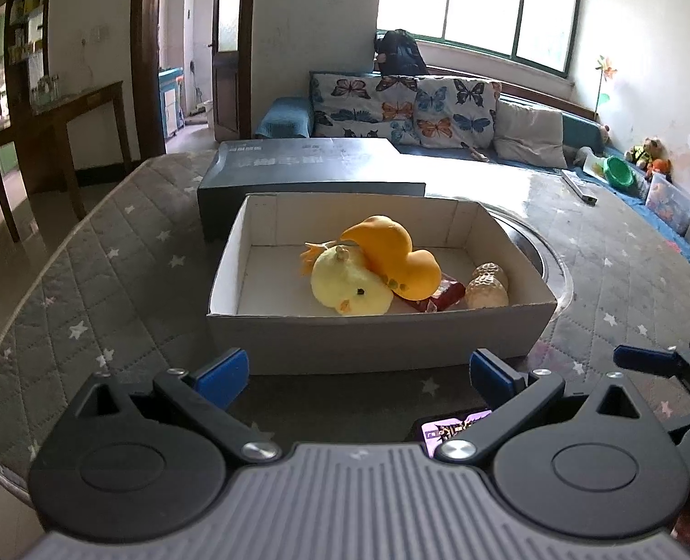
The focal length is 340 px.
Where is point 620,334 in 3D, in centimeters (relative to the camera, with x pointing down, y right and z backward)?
(7.0, 33.2, -30.7)

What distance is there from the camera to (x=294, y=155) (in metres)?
0.459

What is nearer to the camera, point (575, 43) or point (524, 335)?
point (524, 335)

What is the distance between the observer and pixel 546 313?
0.251 meters

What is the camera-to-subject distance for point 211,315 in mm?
213

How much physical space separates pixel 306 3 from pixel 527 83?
2050mm

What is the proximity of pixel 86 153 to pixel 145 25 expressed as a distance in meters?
1.082

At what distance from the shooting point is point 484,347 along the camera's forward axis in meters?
0.267

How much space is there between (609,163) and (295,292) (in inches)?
99.34

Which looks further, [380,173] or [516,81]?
[516,81]

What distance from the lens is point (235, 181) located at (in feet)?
1.242

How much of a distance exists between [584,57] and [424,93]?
2.090 metres

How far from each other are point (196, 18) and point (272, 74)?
7.030 ft

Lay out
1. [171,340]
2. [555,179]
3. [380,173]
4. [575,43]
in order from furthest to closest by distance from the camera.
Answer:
1. [575,43]
2. [555,179]
3. [380,173]
4. [171,340]

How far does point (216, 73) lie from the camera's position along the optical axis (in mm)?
2424

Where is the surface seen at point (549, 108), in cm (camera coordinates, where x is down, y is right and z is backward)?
(-128.1, 151.7, -195.4)

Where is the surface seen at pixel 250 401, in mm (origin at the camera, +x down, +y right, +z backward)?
(94, -73, -243)

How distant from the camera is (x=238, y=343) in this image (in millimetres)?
231

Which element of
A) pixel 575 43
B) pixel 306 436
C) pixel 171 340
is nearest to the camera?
pixel 306 436

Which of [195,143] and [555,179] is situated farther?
[195,143]

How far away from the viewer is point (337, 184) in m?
0.390

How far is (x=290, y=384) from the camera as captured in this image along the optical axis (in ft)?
0.845

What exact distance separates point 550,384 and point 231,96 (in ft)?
9.324
